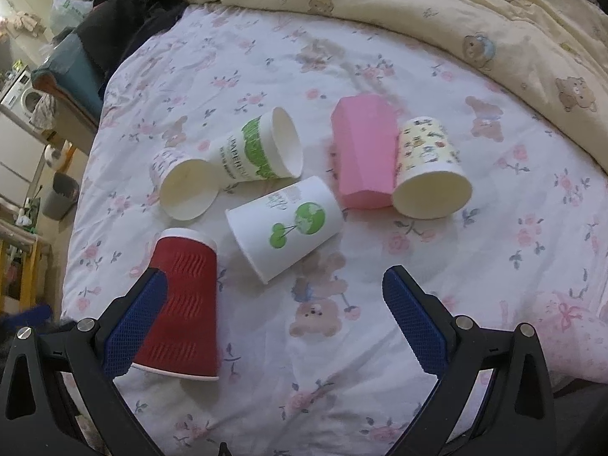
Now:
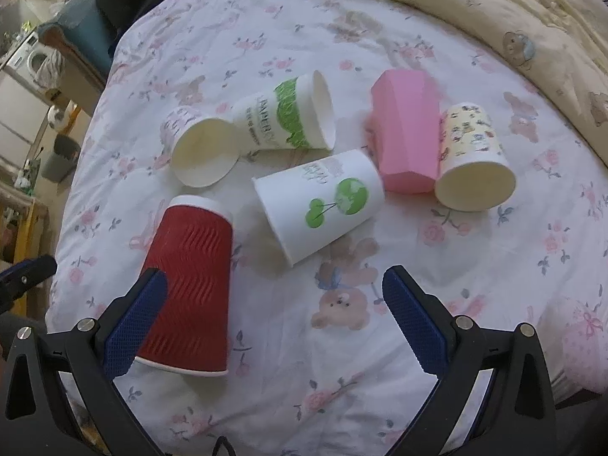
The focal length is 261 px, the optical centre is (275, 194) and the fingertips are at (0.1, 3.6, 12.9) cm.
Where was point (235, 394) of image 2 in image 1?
[228, 399]
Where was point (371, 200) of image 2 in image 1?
[329, 219]
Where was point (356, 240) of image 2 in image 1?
[324, 255]
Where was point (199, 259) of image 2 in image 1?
[187, 282]
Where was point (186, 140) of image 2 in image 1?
[171, 180]
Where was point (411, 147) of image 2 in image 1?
[364, 167]
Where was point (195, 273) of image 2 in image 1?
[184, 294]
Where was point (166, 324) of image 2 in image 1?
[161, 335]
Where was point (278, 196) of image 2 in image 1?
[246, 224]
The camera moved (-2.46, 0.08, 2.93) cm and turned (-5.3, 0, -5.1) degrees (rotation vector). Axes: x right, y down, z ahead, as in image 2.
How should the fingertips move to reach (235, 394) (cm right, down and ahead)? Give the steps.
Same point in image 1: (228, 399)
Lens distortion: too large to triangulate
Estimated depth ≈ 16.0 cm
Right of the camera ≈ -3.2 cm
Down from the camera ≈ 15.9 cm
From the fingertips = (right, down, depth) − fingertips = (-3.2, 15.9, 16.0) − (0.1, 3.6, 12.9) = (-3.3, 12.3, 3.1) cm
Would the fingertips close on that exact spot? no
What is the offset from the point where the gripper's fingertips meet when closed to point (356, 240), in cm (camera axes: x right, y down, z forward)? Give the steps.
Same point in image 1: (324, 255)
Lens distortion: small
Corrected for the turn = (324, 255) rotated by (5.3, 0, 5.1) degrees = (319, 234)
Shift in x = 319 − 356 = -37 px
Pixels from centre = 319 − 275 = 44 px
Depth = (focal length × move right − pixels from centre × move ahead) / shift = (261 × (-2.46) − 44 × 2.93) / (-37) = (-642.06 − 128.92) / (-37) = -770.98 / (-37) = 20.8 cm
Right of the camera ≈ 6.7 cm
Down from the camera ≈ 3.8 cm
From the fingertips = (right, down, depth) − fingertips = (6.7, 3.8, 20.8) − (0.1, 3.6, 12.9) = (6.6, 0.2, 7.9) cm
Would the fingertips close on that exact spot? no
